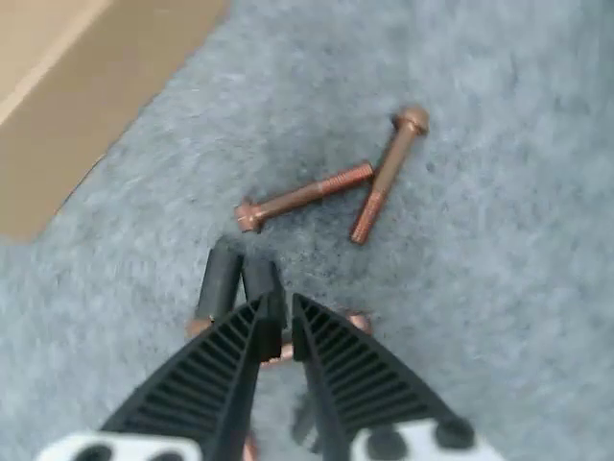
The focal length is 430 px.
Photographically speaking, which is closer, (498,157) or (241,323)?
(241,323)

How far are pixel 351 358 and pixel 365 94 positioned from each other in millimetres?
177

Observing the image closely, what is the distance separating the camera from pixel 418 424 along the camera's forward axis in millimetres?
74

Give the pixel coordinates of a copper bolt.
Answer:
(360,324)

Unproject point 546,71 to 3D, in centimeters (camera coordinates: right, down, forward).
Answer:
(12.6, -8.3, 22.8)

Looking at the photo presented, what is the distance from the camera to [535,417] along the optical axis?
201mm

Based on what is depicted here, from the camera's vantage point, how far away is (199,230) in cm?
24.1

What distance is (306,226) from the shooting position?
0.232 m

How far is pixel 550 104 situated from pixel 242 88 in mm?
167

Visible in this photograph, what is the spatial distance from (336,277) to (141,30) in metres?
0.158

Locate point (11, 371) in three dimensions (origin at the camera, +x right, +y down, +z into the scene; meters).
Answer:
(-0.167, 0.080, 0.245)

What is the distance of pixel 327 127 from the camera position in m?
0.240

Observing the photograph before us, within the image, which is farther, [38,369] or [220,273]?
[38,369]

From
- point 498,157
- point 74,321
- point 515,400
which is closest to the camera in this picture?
point 515,400

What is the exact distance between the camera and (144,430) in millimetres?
77

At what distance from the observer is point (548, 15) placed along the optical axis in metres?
0.234

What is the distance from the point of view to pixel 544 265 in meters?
0.211

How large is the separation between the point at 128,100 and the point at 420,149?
16.3 centimetres
